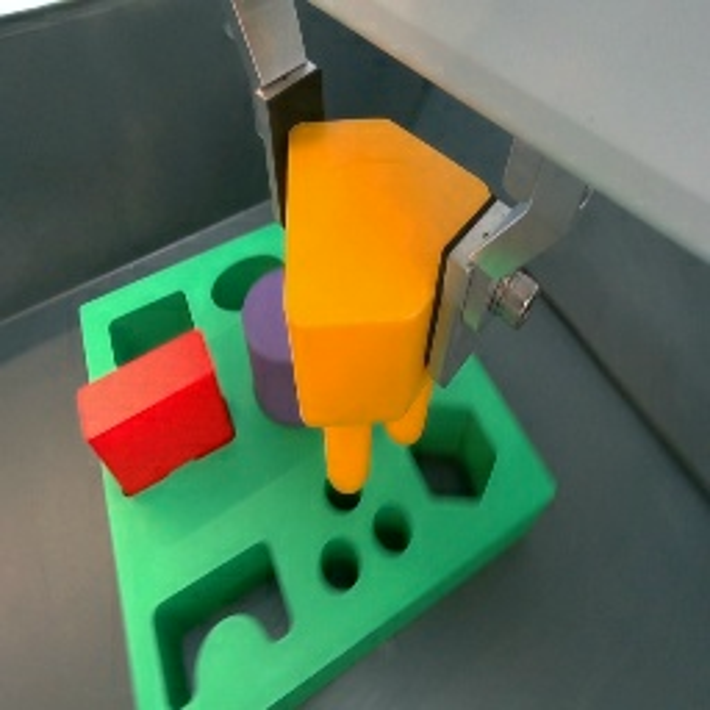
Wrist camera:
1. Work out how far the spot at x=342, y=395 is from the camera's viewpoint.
13.1 cm
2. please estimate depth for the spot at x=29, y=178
32.3 cm
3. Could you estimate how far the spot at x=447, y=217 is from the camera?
12.3 cm
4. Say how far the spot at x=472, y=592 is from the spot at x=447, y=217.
20.8 cm
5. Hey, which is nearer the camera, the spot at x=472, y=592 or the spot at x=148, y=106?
The spot at x=472, y=592
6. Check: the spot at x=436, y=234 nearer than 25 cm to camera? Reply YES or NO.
YES
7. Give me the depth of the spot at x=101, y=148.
33.9 cm
